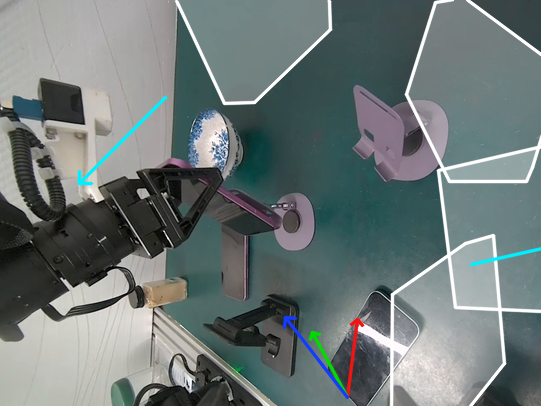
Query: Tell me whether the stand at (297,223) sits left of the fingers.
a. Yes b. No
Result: a
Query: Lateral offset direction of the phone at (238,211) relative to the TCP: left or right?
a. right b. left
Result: b
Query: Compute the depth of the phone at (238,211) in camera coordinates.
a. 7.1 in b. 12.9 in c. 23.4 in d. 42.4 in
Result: b
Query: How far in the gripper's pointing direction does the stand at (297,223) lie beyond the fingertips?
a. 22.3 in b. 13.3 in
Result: b
